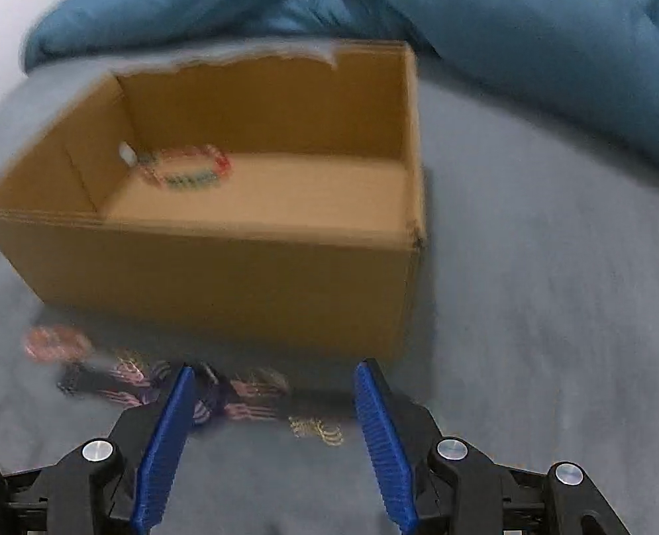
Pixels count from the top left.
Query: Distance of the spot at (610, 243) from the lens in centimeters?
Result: approximately 28.4 centimeters
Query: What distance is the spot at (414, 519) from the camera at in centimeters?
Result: approximately 6.4 centimeters
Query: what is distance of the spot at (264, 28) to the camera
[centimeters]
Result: approximately 64.7 centimeters
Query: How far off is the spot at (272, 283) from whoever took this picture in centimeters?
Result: approximately 20.1 centimeters
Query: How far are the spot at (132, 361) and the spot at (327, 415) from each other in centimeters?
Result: approximately 14.1 centimeters
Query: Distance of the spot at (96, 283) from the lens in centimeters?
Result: approximately 24.1 centimeters
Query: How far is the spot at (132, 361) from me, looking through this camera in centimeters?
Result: approximately 25.4 centimeters
